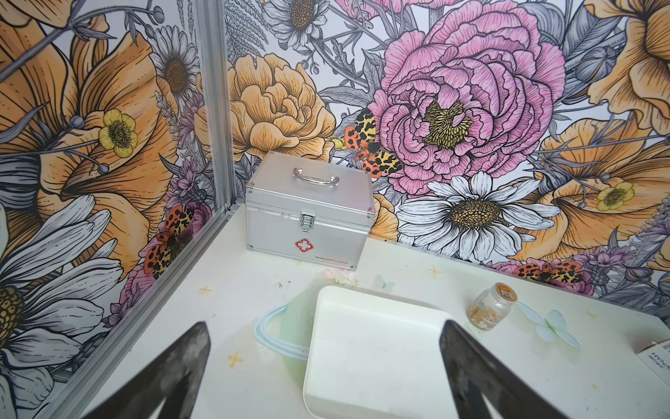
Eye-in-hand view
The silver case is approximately 0.25 m in width.
